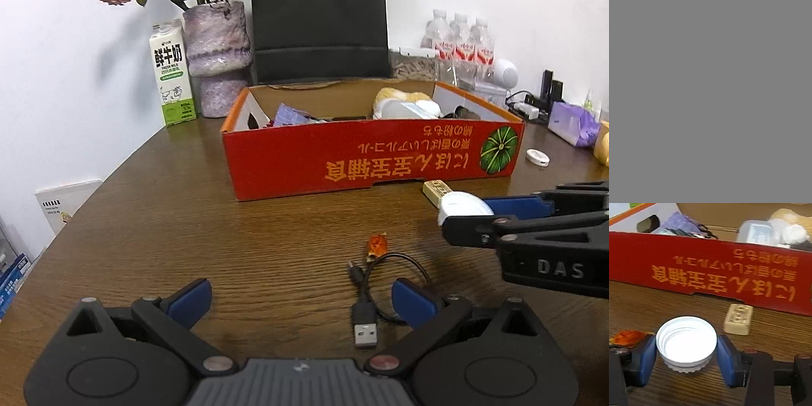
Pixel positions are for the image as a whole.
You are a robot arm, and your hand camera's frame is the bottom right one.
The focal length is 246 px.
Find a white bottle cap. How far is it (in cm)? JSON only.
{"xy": [686, 343], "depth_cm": 14.8}
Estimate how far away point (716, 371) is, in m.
0.183
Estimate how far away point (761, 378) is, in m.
0.074
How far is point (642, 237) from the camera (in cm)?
25.7
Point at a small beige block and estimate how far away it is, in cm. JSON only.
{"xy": [738, 323], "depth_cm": 21.4}
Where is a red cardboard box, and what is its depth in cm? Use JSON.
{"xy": [718, 275], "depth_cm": 24.5}
